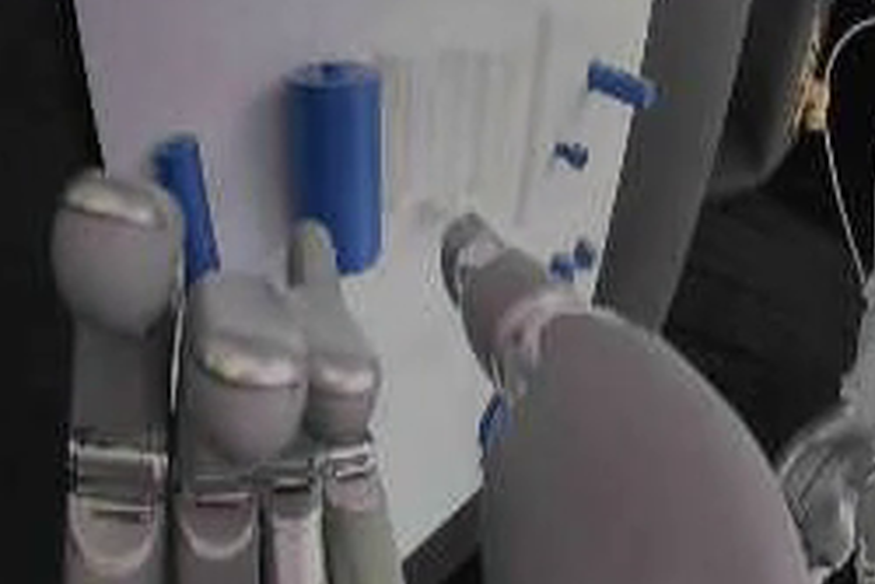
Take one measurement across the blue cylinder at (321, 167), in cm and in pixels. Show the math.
Actual size ≈ 3.3 cm
Opposite edges: (288, 167), (383, 167)
Size in the image = 383 − 288 = 95 px
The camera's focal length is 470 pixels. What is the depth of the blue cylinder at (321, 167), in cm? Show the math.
Depth = focal length × actual size / size in the image = 470 × 3.3 / 95 = 16.3 cm
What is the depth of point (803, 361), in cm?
131.7
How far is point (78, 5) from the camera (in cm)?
10.2
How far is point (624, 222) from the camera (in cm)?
43.9
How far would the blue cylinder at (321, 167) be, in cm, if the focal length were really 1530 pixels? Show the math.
Depth = focal length × actual size / size in the image = 1530 × 3.3 / 95 = 53.1 cm
